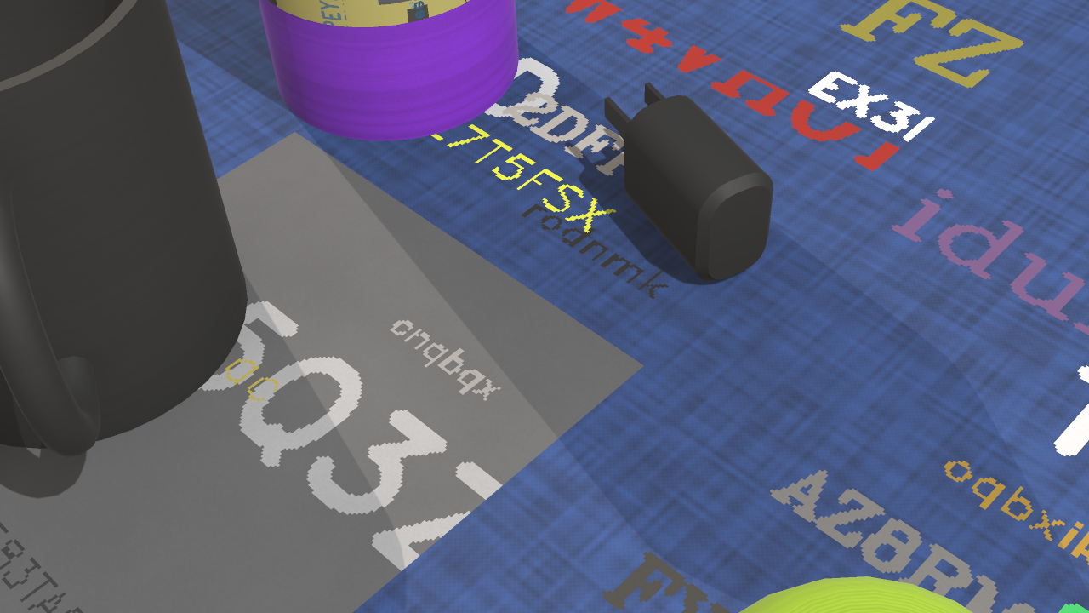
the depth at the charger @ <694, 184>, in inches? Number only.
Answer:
13.2
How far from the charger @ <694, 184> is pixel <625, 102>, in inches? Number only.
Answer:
3.2
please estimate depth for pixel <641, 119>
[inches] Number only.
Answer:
13.8
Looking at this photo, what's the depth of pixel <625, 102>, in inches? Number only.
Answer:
16.1
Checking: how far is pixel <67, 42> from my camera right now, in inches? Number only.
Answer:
13.3
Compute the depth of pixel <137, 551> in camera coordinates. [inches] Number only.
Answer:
12.0
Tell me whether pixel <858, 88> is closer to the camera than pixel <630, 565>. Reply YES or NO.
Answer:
NO
